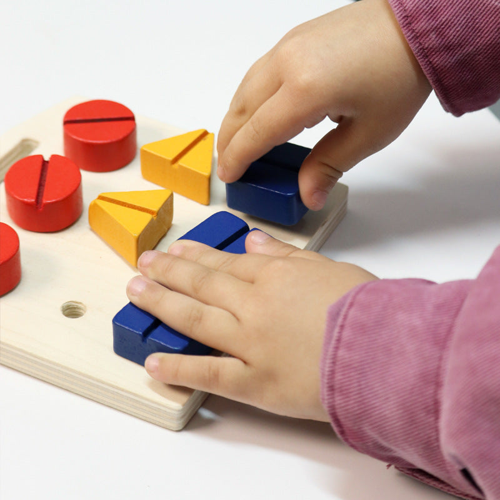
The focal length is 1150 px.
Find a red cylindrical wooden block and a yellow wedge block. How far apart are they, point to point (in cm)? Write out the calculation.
Red cylindrical wooden block: at (44, 193), depth ≈ 54.3 cm
Yellow wedge block: at (132, 220), depth ≈ 53.2 cm
Gap across the image ≈ 4.5 cm
Depth gap = 54.3 − 53.2 = 1.1 cm
Straight-line distance = √(gap across the image² + depth gap²) = √(4.5² + 1.1²) = 4.6 cm
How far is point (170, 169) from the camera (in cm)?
57.3
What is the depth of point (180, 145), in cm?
57.9
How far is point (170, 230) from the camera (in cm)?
55.7
